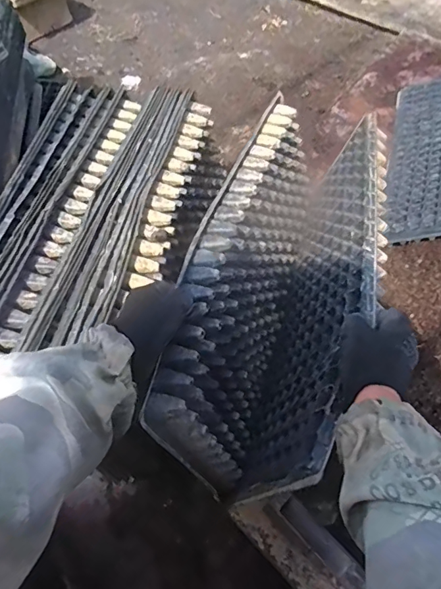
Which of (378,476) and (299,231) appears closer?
(378,476)

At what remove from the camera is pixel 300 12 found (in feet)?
4.722

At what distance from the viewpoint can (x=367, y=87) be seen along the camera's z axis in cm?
119.8

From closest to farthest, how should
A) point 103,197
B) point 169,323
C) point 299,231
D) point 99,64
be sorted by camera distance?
point 169,323
point 103,197
point 299,231
point 99,64

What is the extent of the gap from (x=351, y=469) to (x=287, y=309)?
1.277 feet

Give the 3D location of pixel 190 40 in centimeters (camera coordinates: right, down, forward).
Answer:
(-9.0, -76.4, 133.5)

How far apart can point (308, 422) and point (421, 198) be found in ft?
2.015

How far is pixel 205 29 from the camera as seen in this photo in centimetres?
136.7

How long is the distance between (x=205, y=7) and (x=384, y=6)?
57.2 centimetres

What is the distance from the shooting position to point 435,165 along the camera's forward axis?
909mm

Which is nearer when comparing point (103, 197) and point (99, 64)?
point (103, 197)

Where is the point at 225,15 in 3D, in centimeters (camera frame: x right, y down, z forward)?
(1.6, -89.3, 141.9)

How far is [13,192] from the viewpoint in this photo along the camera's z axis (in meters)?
0.591

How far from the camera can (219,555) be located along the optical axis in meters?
0.617

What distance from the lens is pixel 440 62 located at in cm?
123.8

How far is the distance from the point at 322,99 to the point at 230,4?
567 mm

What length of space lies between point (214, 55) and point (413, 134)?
63.6 centimetres

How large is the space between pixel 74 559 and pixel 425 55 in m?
1.457

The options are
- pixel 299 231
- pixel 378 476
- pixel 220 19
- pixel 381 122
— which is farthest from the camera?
pixel 220 19

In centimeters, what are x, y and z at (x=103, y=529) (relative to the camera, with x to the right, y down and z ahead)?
(-16.3, 32.7, 61.7)

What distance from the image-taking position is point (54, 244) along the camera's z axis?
0.559 m

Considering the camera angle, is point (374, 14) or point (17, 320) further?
point (374, 14)

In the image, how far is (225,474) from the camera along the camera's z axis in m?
0.516
